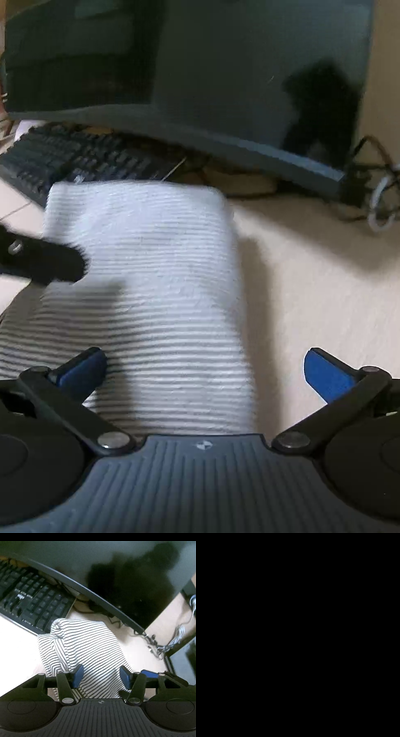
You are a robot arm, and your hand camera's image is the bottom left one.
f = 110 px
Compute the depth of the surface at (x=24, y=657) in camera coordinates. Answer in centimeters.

15.3 cm

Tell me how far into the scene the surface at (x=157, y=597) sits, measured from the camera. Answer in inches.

8.4 in

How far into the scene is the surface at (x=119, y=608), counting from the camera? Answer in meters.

0.239 m

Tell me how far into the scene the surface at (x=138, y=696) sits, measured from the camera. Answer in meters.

0.065 m

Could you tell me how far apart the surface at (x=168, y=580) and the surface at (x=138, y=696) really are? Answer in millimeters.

245 mm

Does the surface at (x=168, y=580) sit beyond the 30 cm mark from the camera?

No

